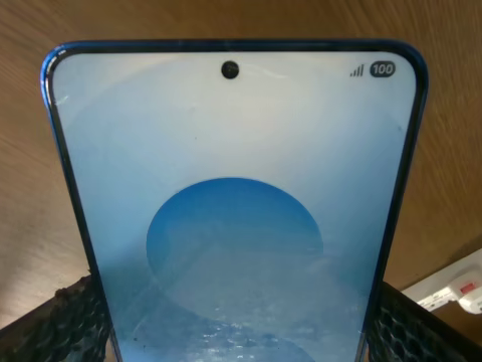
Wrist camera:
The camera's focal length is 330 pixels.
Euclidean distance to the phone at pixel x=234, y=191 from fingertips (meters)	0.04
